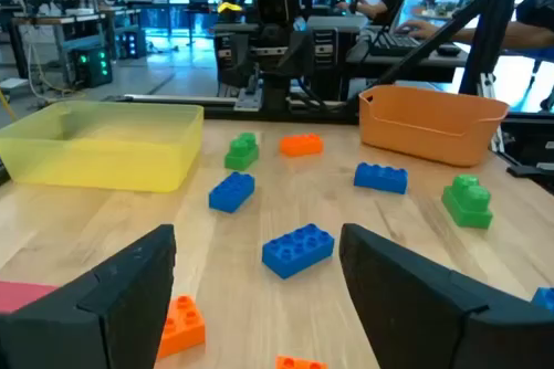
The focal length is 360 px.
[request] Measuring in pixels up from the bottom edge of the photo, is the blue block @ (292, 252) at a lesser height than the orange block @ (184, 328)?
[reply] No
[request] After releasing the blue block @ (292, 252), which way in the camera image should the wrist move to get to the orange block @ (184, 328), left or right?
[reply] Left
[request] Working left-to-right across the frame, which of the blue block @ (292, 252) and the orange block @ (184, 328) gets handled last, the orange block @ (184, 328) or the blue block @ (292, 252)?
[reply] The blue block
